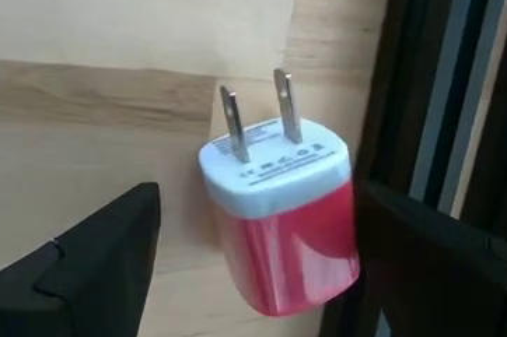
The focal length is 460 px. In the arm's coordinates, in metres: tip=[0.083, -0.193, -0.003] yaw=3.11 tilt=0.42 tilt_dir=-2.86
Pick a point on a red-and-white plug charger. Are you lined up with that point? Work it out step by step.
Red-and-white plug charger: pixel (275, 165)
Where the gripper would land: (266, 206)
Error right in the picture ≈ -0.003 m
Error up in the picture ≈ 0.014 m
Picture right, in the arm's axes = (cos(yaw), sin(yaw)) = (cos(3.11), sin(3.11)) = (-1.000, 0.032)
Picture up, in the arm's axes = (-sin(yaw), cos(yaw)) = (-0.032, -1.000)
Move = error right × picture right + error up × picture up = -0.003 × (-1.000, 0.032) + 0.014 × (-0.032, -1.000) = (0.003, -0.014) m
Goal = tip + move = (0.083, -0.193) + (0.003, -0.014) = (0.086, -0.207) m
Distance to move = √(0.003² + (-0.014)²) = 0.014 m
Lined up (within 0.02 m)? 0.014 < 0.02, so yes
